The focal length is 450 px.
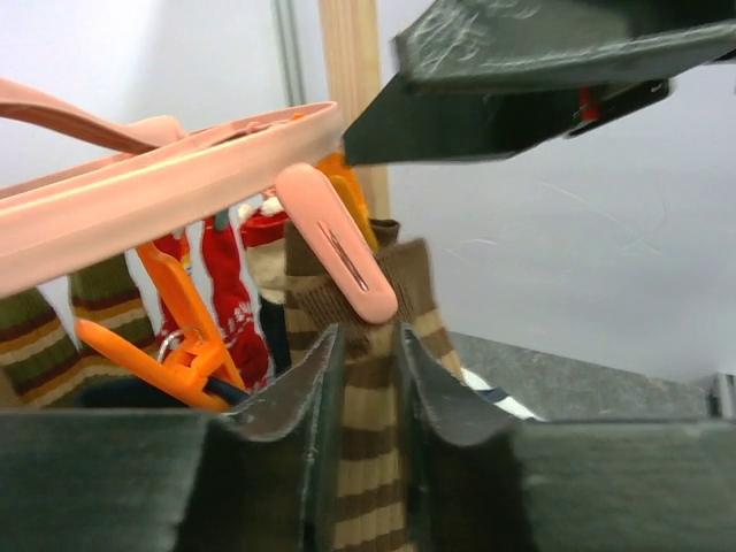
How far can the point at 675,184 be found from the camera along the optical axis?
1.949 feet

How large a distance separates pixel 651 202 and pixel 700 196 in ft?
0.184

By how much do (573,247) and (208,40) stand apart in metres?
0.641

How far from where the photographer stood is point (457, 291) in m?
0.832

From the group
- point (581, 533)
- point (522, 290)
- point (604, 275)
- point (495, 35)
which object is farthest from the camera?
point (522, 290)

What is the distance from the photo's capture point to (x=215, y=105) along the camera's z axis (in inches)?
27.90

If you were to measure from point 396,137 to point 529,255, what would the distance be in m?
0.599

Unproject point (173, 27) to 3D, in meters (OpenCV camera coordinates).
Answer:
(-0.285, -0.355, 0.626)

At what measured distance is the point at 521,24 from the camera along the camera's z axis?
0.108m

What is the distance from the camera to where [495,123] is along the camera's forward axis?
7.98 inches

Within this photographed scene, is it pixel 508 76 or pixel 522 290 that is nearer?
pixel 508 76

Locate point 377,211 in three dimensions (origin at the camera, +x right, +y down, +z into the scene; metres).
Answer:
(0.002, -0.054, 0.359)

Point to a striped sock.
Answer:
(368, 459)

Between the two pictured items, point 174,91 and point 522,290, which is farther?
point 522,290

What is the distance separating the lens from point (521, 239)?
73.1 centimetres

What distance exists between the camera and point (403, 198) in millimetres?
813

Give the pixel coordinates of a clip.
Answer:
(338,247)

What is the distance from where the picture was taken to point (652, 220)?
2.049 ft

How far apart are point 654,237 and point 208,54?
711mm
